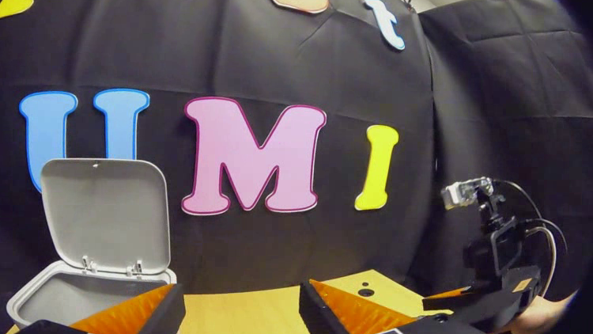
Give the depth of the surface at column 183, row 231 relative to the camera. Round it.

0.56 meters

How far is the surface at column 432, row 275 from where the picture was taken? Round it.

0.87 meters

The surface at column 38, row 120 and the surface at column 392, row 219: how much farther off is the second one? Round it.

0.51 meters

Tell me how far into the scene the surface at column 75, row 91 sits, measured from the camera. Round it.

0.37 meters

Work out how far the surface at column 394, row 58 is from the camera's viewpoint. Round it.

0.75 meters

The surface at column 211, row 182 — depth? Round it.

0.56 meters

Tell me the distance between the surface at column 183, row 231 and the surface at column 392, row 219. Round it.

0.68 meters

